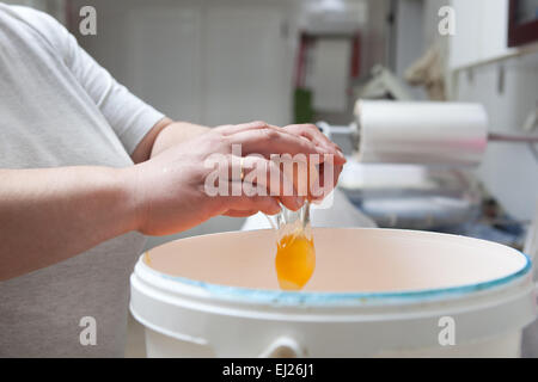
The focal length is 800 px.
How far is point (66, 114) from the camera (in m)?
1.136
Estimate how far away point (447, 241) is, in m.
0.898
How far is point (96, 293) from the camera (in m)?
1.107
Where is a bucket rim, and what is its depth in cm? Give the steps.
Location: (340, 295)
Edge pixels: (135, 270), (530, 270)
Size in pixels = 530 − 135 = 395 px
Actual size ≈ 33.6 cm
Distance = focal length × actual size ÷ size in pixels = 800 × 33.6 ÷ 395 = 68.1 cm
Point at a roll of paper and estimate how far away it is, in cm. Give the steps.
Location: (421, 133)
Edge pixels: (359, 130), (487, 135)
Size in pixels = √((487 − 359)² + (135 − 130)²) = 128 px
Actual size ≈ 25.5 cm
Distance = focal length × actual size ÷ size in pixels = 800 × 25.5 ÷ 128 = 159.4 cm
